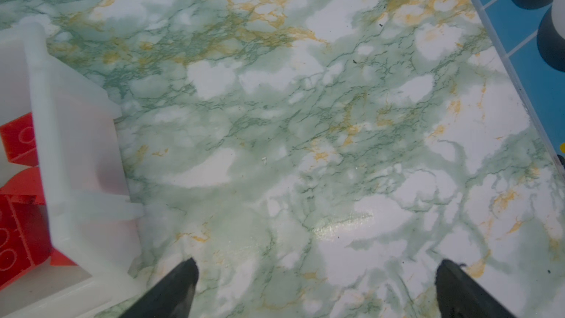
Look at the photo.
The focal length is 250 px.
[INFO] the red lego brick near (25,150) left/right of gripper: left
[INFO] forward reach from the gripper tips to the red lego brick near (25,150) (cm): 11
